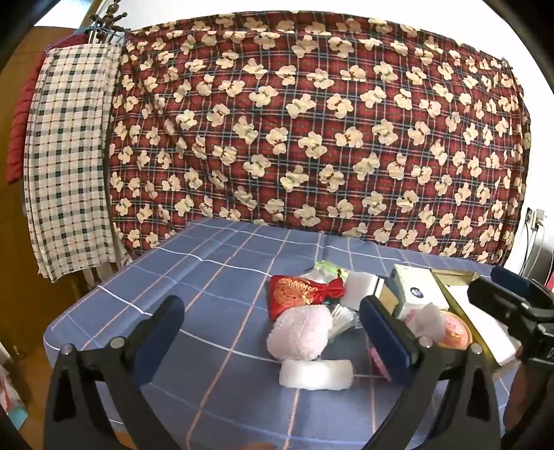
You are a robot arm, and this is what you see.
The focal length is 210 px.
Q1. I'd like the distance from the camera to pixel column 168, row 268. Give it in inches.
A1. Around 15.0 in.

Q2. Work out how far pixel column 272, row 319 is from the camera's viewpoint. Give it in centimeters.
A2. Around 29.1 cm.

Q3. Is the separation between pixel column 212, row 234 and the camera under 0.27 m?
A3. No.

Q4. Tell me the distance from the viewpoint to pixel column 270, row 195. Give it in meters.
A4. Around 0.605 m.

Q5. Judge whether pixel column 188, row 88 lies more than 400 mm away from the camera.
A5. Yes.

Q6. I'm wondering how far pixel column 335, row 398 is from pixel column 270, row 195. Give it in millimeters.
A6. Around 528 mm.

